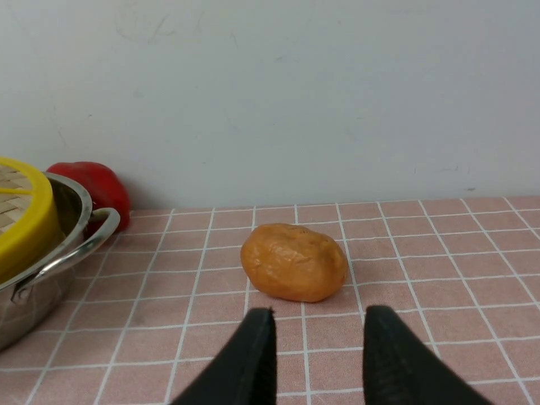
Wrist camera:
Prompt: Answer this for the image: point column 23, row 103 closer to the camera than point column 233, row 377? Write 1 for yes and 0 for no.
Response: 0

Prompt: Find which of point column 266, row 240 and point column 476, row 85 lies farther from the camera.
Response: point column 476, row 85

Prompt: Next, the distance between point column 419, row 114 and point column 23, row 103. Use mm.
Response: about 399 millimeters

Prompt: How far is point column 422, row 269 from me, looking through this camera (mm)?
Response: about 419 millimeters

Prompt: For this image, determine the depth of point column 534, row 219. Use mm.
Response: about 478 millimeters

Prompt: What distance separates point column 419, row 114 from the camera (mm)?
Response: about 506 millimeters

